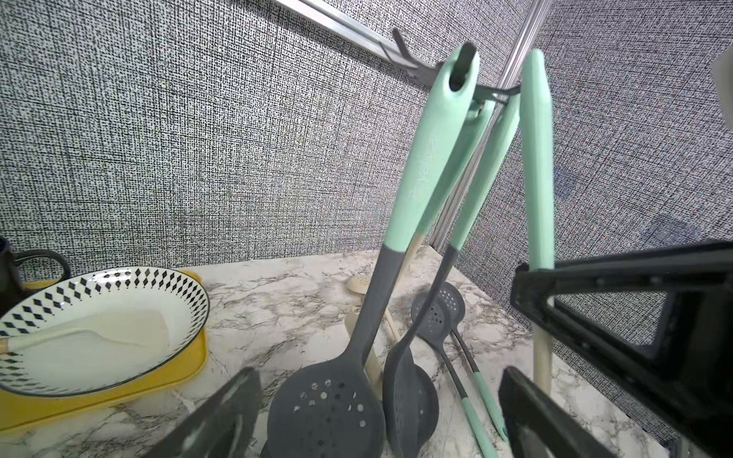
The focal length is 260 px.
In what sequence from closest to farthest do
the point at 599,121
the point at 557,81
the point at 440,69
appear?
the point at 440,69 < the point at 599,121 < the point at 557,81

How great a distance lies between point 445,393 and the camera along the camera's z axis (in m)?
0.445

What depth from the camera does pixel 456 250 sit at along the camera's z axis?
0.635 feet

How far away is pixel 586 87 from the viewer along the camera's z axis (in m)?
0.631

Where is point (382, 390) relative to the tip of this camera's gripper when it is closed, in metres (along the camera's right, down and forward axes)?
(0.007, 0.084, 0.139)

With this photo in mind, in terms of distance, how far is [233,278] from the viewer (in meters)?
0.506

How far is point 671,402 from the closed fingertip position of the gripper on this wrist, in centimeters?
9.9

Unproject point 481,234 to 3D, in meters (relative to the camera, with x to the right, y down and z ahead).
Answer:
(0.357, 0.003, 0.859)

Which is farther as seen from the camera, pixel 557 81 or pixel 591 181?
pixel 557 81

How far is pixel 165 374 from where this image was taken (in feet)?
1.078

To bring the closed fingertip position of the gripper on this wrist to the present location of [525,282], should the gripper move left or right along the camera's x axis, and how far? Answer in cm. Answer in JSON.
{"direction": "right", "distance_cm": 6.8}

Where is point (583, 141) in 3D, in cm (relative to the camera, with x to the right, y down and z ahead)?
(52.2, -21.7, 64.0)

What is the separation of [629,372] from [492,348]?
21.84 inches

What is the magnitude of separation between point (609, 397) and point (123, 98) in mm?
1113

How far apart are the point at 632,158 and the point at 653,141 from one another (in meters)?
0.042

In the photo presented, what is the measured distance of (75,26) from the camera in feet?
1.075

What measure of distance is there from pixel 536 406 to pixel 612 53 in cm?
84.6

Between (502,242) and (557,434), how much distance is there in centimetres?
82.4

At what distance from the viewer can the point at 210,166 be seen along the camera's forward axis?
47.3cm

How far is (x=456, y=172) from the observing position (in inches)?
7.01

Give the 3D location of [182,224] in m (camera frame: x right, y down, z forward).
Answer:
(-0.366, -0.016, 0.486)

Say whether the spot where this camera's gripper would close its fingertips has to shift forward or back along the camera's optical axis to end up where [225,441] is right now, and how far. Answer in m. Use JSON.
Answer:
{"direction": "back", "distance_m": 0.018}

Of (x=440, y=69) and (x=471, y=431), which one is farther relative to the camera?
(x=471, y=431)

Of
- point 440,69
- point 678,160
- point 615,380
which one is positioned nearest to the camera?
point 615,380

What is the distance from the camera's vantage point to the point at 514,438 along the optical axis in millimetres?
83

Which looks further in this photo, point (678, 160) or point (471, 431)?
point (678, 160)

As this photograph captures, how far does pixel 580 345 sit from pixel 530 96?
3.91 inches
